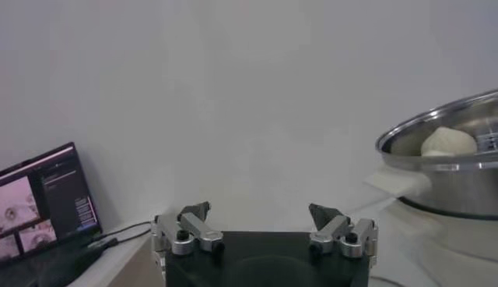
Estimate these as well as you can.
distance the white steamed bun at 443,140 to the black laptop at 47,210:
0.928 m
